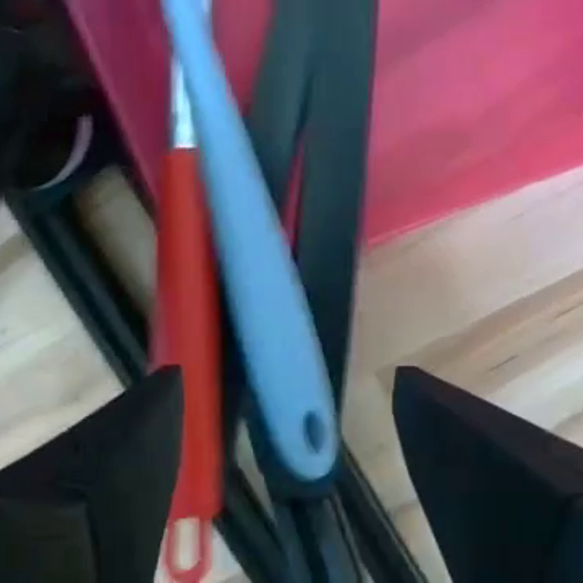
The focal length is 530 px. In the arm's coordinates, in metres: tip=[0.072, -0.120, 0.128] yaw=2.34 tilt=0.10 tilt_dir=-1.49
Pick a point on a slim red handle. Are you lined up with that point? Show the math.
Slim red handle: pixel (190, 324)
Where the gripper would land: (290, 319)
Offset right in the picture ≈ -0.030 m
Offset up in the picture ≈ -0.004 m
Picture right, in the arm's axes = (cos(yaw), sin(yaw)) = (cos(2.34), sin(2.34)) = (-0.696, 0.718)
Picture up, in the arm's axes = (-sin(yaw), cos(yaw)) = (-0.718, -0.696)
Move = offset right × picture right + offset up × picture up = -0.030 × (-0.696, 0.718) + (-0.004) × (-0.718, -0.696) = (0.024, -0.019) m
Target = tip + move = (0.072, -0.120) + (0.024, -0.019) = (0.096, -0.139) m
Distance to move = √(0.024² + (-0.019)²) = 0.031 m
Lined up (within 0.02 m)? 0.031 ≥ 0.02, so no
